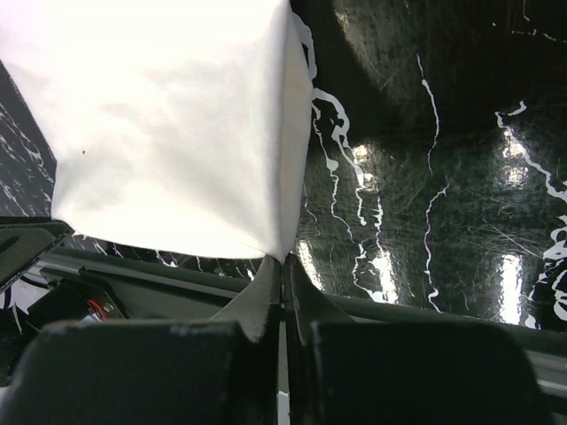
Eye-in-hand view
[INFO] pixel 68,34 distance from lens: 8.5 in
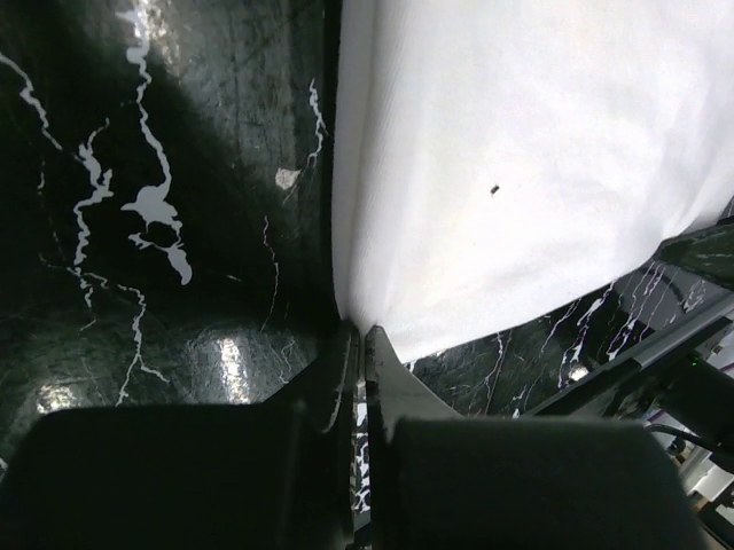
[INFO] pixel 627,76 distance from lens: 6.5 in
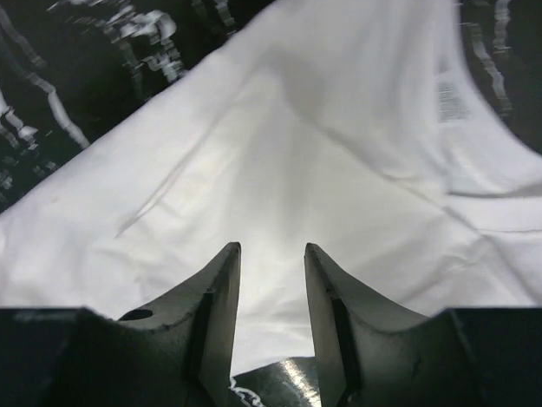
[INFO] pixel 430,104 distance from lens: 7.2 in
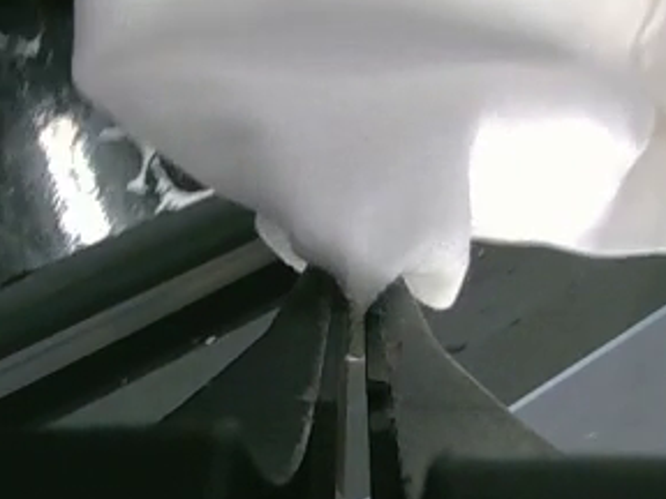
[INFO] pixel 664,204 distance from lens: 8.4 in
